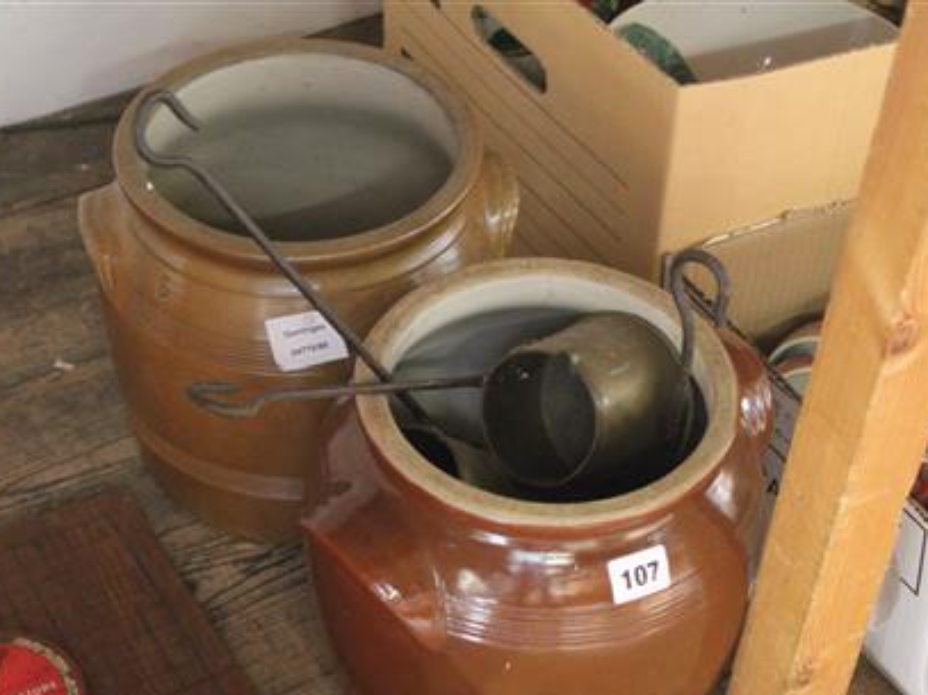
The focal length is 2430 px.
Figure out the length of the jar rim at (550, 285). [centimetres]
20
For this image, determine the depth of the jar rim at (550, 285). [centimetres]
135
